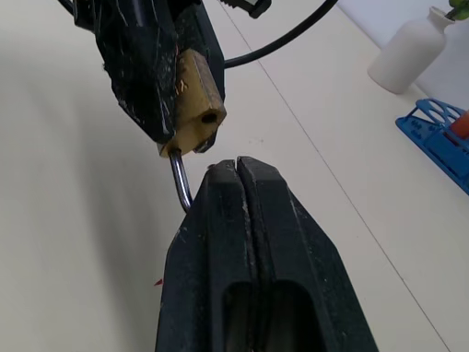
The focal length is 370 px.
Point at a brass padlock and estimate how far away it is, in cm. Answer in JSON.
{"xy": [201, 113], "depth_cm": 9.7}
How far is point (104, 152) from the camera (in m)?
0.29
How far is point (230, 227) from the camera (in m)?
0.07
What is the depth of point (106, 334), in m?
0.20
